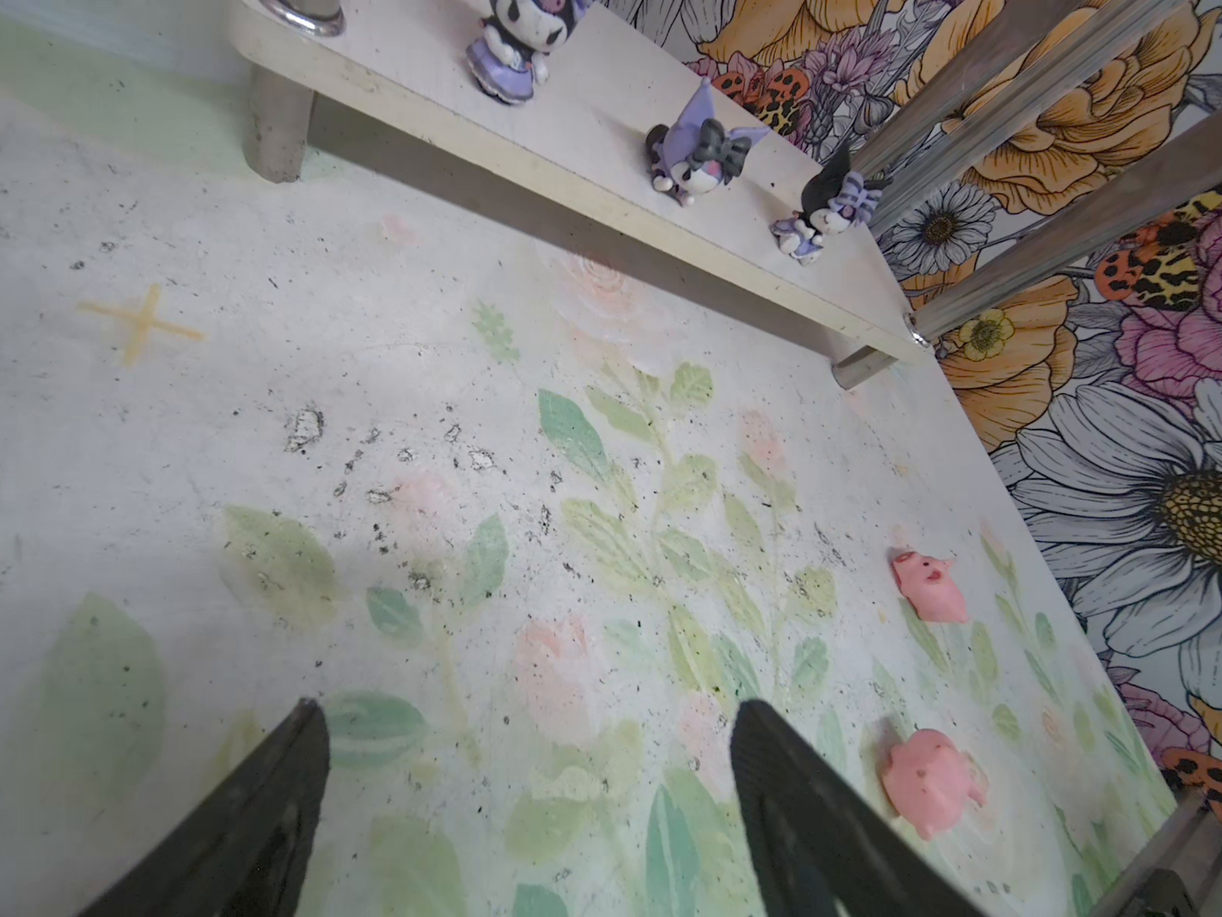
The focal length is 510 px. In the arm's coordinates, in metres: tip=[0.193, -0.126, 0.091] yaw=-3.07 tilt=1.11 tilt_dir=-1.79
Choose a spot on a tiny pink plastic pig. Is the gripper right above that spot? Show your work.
Tiny pink plastic pig: pixel (928, 778)
Going straight down, the gripper lands at: (389, 761)
Offset right in the image ≈ 0.259 m
Offset up in the image ≈ -0.005 m
Image right, in the arm's axes = (cos(yaw), sin(yaw)) = (cos(-3.07), sin(-3.07)) = (-0.997, -0.072)
Image up, in the arm's axes = (-sin(yaw), cos(yaw)) = (0.072, -0.997)
Move = offset right * image right + offset up * image up = 0.259 * (-0.997, -0.072) + (-0.005) * (0.072, -0.997) = (-0.259, -0.014) m
Target = tip + move = (0.193, -0.126) + (-0.259, -0.014) = (-0.066, -0.140) m
Distance to move = sqrt((-0.259)^2 + (-0.014)^2) = 0.259 m
Lined up (within 0.02 m)? 0.259 >= 0.02, so no
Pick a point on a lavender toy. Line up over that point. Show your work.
Lavender toy: pixel (699, 154)
Going straight down, the gripper lands at: (389, 761)
Offset right in the image ≈ 0.083 m
Offset up in the image ≈ 0.226 m
Image right, in the arm's axes = (cos(yaw), sin(yaw)) = (cos(-3.07), sin(-3.07)) = (-0.997, -0.072)
Image up, in the arm's axes = (-sin(yaw), cos(yaw)) = (0.072, -0.997)
Move = offset right * image right + offset up * image up = 0.083 * (-0.997, -0.072) + 0.226 * (0.072, -0.997) = (-0.066, -0.231) m
Target = tip + move = (0.193, -0.126) + (-0.066, -0.231) = (0.127, -0.357) m
Distance to move = sqrt((-0.066)^2 + (-0.231)^2) = 0.240 m
Lined up to begin with (within 0.02 m)? 0.240 >= 0.02, so no
